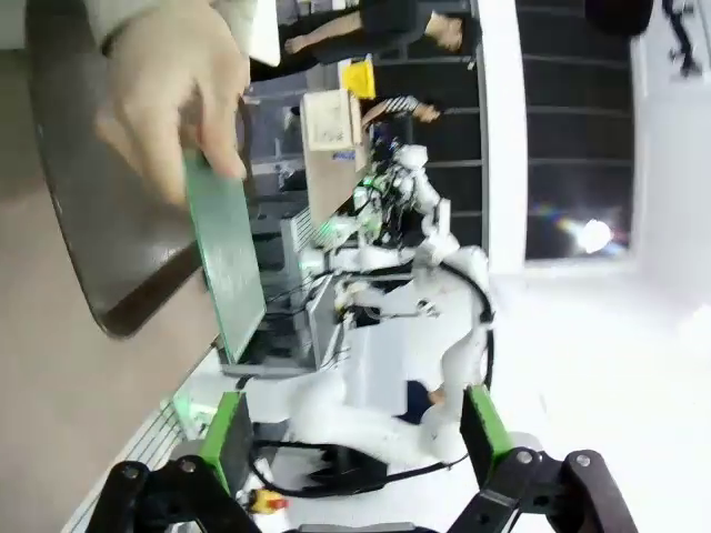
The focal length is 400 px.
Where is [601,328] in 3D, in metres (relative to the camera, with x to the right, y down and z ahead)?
(3.103, 0.713, 4.372)

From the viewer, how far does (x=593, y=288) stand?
17.279 feet

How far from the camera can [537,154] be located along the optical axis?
5631mm

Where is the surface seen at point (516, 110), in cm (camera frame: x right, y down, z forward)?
(242.9, -244.1, 540.9)

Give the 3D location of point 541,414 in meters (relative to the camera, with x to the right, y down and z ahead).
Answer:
(1.799, 1.384, 3.427)

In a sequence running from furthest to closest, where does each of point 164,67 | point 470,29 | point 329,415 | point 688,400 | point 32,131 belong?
point 688,400
point 470,29
point 329,415
point 32,131
point 164,67

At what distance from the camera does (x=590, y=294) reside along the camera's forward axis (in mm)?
5109

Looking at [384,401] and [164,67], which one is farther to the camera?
[384,401]

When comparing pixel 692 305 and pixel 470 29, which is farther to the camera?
pixel 692 305

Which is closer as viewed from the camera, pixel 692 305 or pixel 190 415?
pixel 190 415

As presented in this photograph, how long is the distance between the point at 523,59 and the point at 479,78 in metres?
0.789

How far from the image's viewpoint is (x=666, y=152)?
14.833 ft

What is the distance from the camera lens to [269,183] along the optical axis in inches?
126.31

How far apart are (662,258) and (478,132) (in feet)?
11.588

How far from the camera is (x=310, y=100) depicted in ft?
5.505

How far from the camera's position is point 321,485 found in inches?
107.15

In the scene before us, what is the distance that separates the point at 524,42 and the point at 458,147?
2023 mm

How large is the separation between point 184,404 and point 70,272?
22.76 inches

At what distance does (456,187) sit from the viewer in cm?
608.2

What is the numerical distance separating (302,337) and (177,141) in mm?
2370

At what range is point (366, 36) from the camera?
5.764 ft

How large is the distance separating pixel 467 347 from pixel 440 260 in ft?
0.698

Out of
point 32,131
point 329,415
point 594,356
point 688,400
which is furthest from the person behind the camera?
point 594,356
